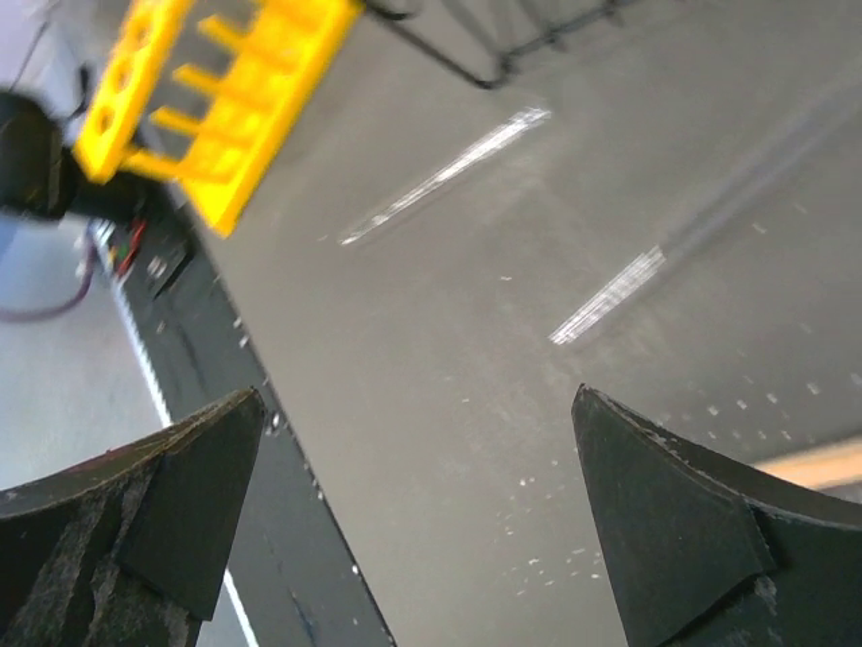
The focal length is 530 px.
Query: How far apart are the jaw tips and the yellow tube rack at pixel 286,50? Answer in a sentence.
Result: The yellow tube rack at pixel 286,50 lies roughly 32.1 centimetres from the fingertips.
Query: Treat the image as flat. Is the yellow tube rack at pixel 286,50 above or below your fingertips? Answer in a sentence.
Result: The yellow tube rack at pixel 286,50 appears above the fingertips in the image.
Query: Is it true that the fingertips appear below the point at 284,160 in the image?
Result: Yes.
